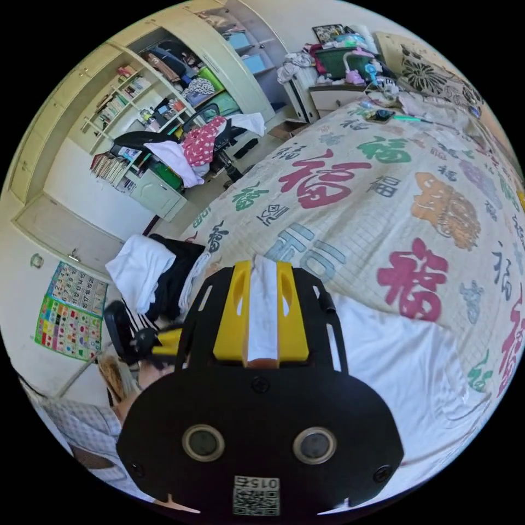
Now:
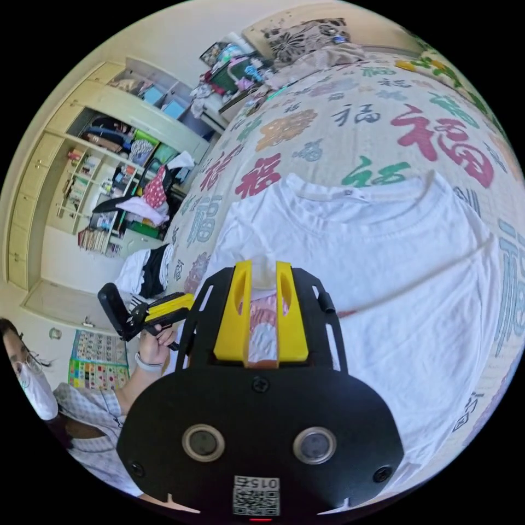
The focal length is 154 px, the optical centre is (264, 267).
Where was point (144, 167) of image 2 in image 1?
[195, 109]
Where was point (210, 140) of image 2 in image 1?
[277, 111]
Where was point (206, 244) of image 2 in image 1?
hidden
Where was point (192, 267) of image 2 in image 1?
hidden
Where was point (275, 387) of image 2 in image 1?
on the gripper
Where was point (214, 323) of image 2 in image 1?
on the gripper
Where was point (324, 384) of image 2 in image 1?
on the gripper
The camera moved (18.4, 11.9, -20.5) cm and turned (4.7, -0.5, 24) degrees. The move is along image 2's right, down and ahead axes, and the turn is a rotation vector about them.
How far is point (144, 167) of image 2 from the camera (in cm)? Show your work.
Match in image 1: (195, 109)
Lens distortion: too large to triangulate
Estimated depth ≈ 122.5 cm
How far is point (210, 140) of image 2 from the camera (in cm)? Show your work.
Match in image 1: (277, 111)
Lens distortion: too large to triangulate
Estimated depth ≈ 159.3 cm
